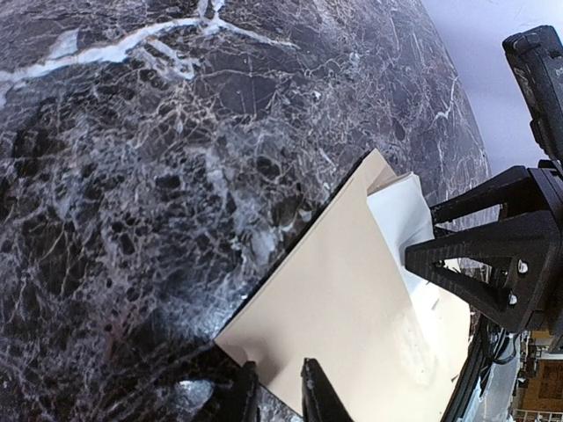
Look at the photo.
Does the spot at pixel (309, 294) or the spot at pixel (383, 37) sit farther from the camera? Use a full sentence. Depth comparison of the spot at pixel (309, 294) and the spot at pixel (383, 37): the farther is the spot at pixel (383, 37).
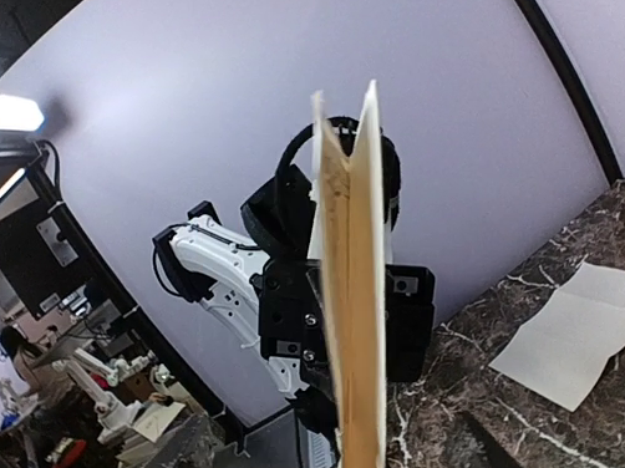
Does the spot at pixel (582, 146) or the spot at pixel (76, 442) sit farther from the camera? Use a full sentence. Depth comparison of the spot at pixel (582, 146) and the spot at pixel (76, 442): the farther is the spot at pixel (76, 442).
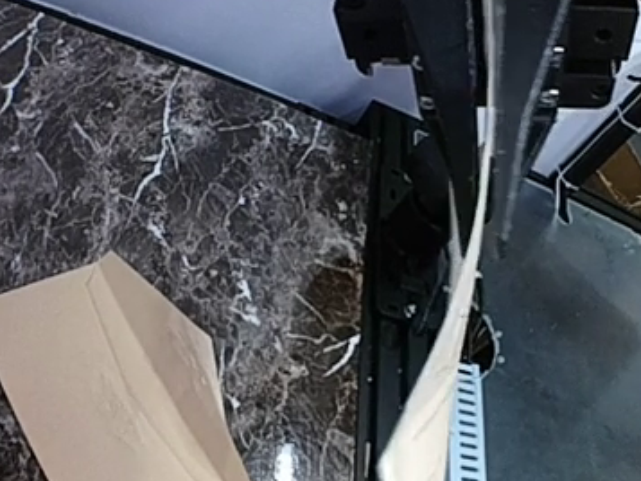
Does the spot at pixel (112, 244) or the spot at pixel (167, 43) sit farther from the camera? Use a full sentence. Depth comparison of the spot at pixel (112, 244) and the spot at pixel (167, 43): the farther is the spot at pixel (167, 43).
